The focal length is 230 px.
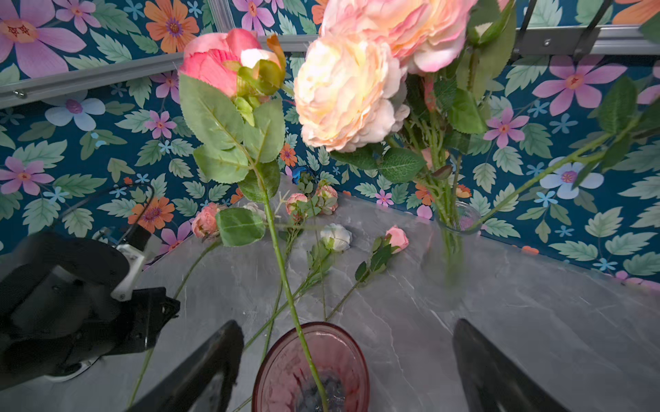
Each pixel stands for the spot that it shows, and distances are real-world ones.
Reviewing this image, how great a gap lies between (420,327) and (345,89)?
0.436 metres

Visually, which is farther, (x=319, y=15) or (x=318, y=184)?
(x=318, y=184)

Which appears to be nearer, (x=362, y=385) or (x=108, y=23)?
(x=362, y=385)

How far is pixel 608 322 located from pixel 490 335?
0.703 ft

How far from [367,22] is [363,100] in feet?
0.171

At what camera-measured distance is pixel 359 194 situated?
2.418 ft

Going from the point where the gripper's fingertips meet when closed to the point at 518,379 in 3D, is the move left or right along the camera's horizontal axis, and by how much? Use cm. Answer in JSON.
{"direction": "right", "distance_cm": 4.8}

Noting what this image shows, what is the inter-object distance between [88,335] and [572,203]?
75.4 cm

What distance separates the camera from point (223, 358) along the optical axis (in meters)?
0.089

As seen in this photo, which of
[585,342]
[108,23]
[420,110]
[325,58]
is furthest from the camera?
[108,23]

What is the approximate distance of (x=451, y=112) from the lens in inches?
9.29

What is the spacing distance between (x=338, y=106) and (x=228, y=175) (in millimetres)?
114

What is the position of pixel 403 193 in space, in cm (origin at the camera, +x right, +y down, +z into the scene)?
(17.7, -2.1, 65.1)

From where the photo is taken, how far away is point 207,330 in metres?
0.454

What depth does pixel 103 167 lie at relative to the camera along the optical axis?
51.9 cm

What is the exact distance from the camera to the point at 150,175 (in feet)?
1.964

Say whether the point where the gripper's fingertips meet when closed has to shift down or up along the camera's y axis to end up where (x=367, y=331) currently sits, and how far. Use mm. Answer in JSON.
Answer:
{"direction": "down", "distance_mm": 177}

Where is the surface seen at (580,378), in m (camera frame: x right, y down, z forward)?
(0.373, 0.259, 0.359)

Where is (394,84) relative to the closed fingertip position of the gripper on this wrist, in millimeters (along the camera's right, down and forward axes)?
(33, -118, 48)

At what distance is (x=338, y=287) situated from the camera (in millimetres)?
504

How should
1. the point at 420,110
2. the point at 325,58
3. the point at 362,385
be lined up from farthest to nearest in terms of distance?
1. the point at 420,110
2. the point at 362,385
3. the point at 325,58

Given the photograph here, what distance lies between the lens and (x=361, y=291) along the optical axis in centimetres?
49.4

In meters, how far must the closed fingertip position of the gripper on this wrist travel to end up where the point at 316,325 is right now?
0.153

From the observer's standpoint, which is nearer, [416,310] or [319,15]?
[416,310]

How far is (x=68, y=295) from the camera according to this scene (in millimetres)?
188

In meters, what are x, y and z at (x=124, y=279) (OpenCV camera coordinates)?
(-0.220, 0.075, 0.235)

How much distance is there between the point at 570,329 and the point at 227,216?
586mm
